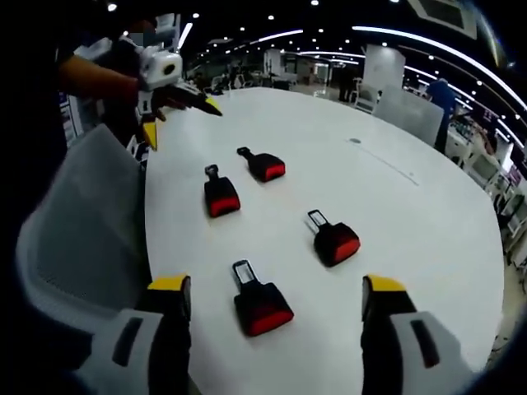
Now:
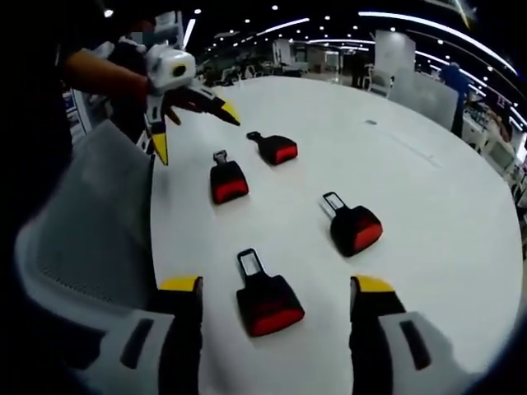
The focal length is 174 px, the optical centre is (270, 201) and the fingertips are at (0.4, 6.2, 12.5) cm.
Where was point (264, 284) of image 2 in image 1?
[258, 290]
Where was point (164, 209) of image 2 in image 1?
[159, 219]
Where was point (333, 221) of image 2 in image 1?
[316, 236]
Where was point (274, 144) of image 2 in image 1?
[263, 162]
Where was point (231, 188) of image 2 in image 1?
[225, 203]
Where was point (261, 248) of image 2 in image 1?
[253, 259]
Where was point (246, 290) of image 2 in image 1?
[242, 296]
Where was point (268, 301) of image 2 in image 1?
[261, 305]
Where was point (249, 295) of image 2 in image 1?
[244, 301]
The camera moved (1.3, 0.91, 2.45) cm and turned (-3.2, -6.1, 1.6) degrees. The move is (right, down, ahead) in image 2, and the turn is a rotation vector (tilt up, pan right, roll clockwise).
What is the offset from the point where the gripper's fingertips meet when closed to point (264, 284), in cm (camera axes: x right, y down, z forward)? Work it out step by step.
In image 1: (258, 290)
Lens distortion: small
Without the rotation = (258, 290) rotated by (3.2, 6.1, -1.6) degrees = (279, 278)
Parallax in x = 279 − 264 = 15 px
Pixels from centre = 279 − 270 = 9 px
Depth = (focal length × move right − pixels from centre × move ahead) ÷ parallax = (174 × 1.3 − 9 × 2.45) ÷ 15 = (226.2 − 22.05) ÷ 15 = 204.15 ÷ 15 = 13.6 cm
Right of the camera ≈ -0.5 cm
Down from the camera ≈ 7.1 cm
From the fingertips = (right, down, depth) − fingertips = (-0.5, 7.1, 13.6) − (0.4, 6.2, 12.5) = (-0.9, 0.9, 1.1) cm
Between the fingers? maybe
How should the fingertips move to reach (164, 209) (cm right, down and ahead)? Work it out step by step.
In image 1: (159, 219)
Lens distortion: too large to triangulate
Depth ≈ 25.0 cm
Right of the camera ≈ -17.5 cm
Down from the camera ≈ 1.4 cm
From the fingertips = (right, down, depth) − fingertips = (-17.5, 1.4, 25.0) − (0.4, 6.2, 12.5) = (-17.9, -4.8, 12.5) cm
Between the fingers? no
